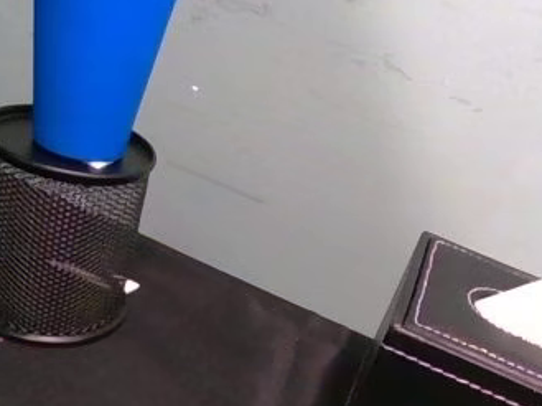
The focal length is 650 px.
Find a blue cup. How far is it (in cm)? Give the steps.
Pixel: (101, 15)
Edges: (36, 45), (147, 80)
Apparent size = sqrt((147 - 36)^2 + (80 - 45)^2) = 116 px
Real size ≈ 4.9 cm
Distance = focal length * real size / apparent size = 650 * 4.9 / 116 = 27.5 cm
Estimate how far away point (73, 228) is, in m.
0.30
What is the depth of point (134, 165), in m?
0.32
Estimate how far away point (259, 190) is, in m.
0.72
